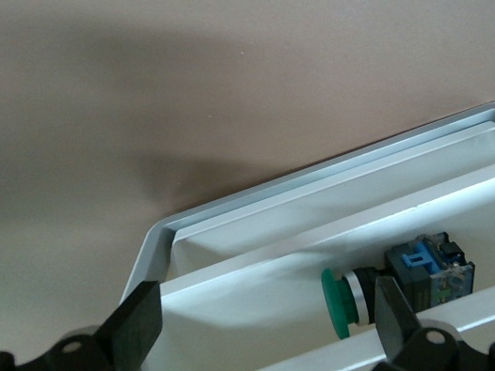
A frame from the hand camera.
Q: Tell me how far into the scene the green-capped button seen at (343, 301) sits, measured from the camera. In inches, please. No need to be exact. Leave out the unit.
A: 7
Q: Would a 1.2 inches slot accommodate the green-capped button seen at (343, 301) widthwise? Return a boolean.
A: true
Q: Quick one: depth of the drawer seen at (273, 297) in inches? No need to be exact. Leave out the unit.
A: 8
